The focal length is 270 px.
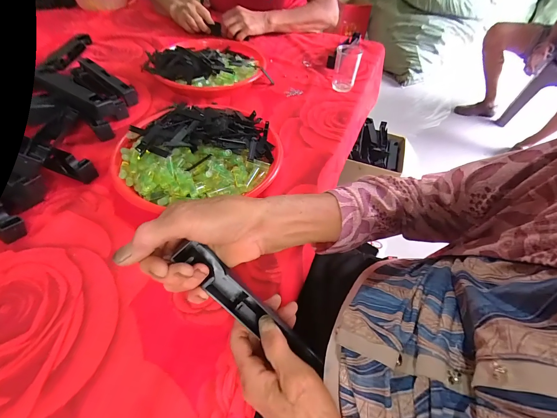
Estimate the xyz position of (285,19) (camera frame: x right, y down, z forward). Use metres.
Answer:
(0.019, -0.533, 0.769)

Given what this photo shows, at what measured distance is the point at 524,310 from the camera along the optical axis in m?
0.19

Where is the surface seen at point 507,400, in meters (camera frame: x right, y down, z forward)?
(0.144, 0.121, 0.173)

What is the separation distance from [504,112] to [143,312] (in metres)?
2.31

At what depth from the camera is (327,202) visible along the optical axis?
0.928 feet

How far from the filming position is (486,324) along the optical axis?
0.641 feet

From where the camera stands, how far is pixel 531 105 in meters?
1.57

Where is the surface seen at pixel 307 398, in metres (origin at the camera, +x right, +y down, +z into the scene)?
(0.022, 0.145, 0.208)

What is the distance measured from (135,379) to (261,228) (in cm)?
19.4

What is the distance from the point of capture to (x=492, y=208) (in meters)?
0.26

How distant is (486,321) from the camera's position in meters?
0.20

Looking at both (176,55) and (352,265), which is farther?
(176,55)

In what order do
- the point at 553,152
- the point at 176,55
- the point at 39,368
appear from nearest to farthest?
the point at 553,152 < the point at 39,368 < the point at 176,55

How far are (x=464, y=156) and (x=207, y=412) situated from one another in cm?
197.6

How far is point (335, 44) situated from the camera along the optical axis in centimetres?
83.3

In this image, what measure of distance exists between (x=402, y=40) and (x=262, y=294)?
8.010 feet

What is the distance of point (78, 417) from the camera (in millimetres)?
244

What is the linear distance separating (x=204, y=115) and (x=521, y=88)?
223.9cm

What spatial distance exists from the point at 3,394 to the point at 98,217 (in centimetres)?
20.3

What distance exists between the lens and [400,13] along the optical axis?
209.9 cm

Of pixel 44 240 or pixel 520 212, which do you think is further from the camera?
pixel 44 240

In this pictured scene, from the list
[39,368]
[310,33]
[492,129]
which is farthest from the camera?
[492,129]
